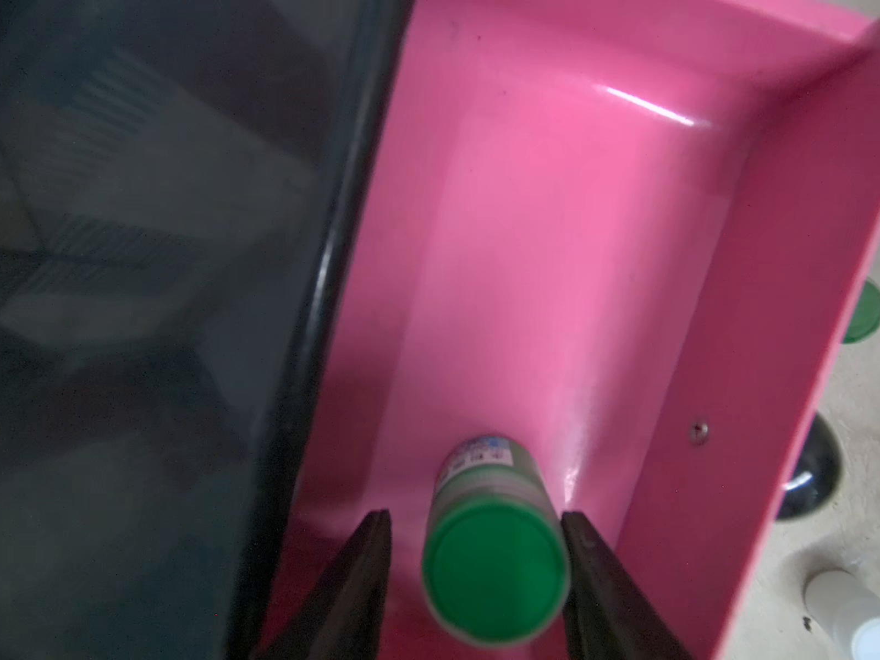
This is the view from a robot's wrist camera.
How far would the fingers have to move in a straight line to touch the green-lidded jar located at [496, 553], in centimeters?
~2.2 cm
